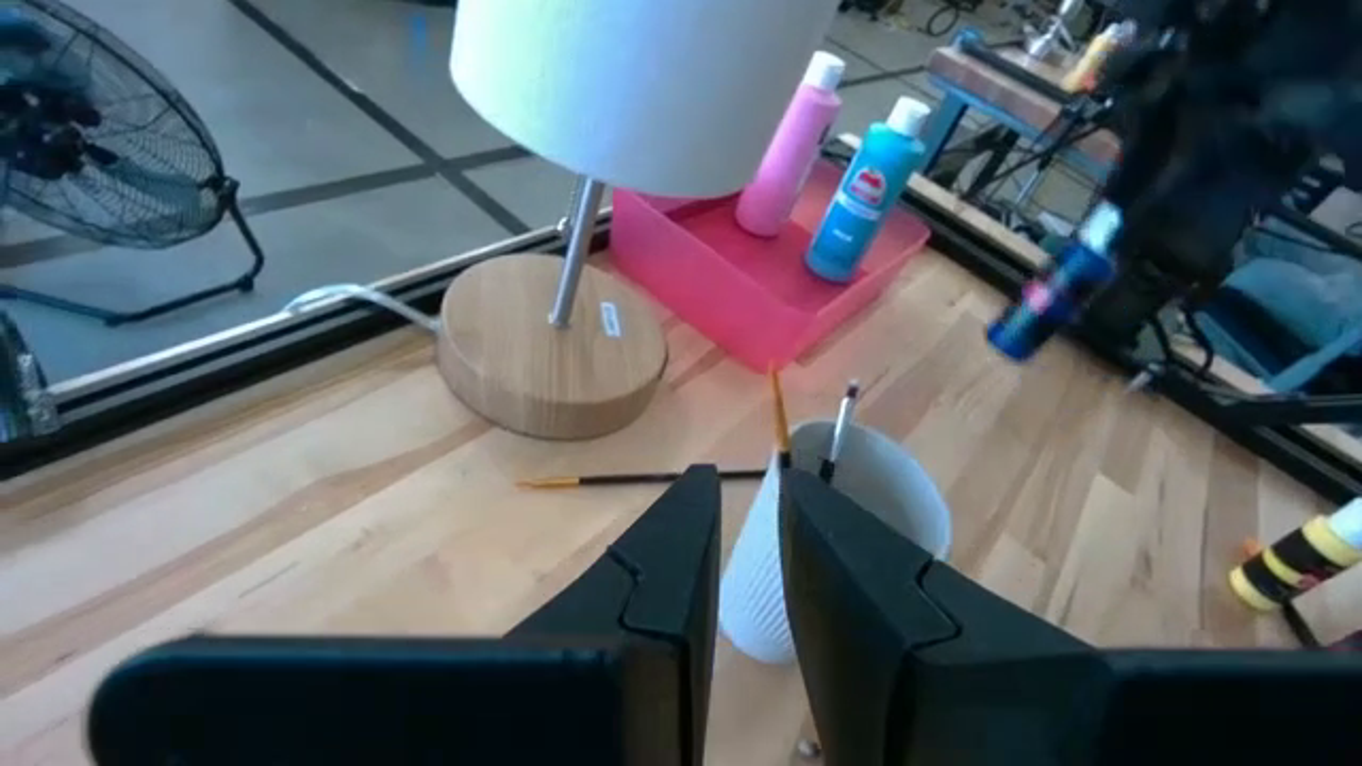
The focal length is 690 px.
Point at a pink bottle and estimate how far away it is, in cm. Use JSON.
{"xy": [769, 198], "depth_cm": 63.6}
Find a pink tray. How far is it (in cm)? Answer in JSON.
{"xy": [731, 277], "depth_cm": 48.2}
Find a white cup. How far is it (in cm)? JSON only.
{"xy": [882, 477], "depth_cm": 32.7}
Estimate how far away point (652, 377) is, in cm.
42.0
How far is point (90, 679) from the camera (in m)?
0.252
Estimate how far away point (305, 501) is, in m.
0.328
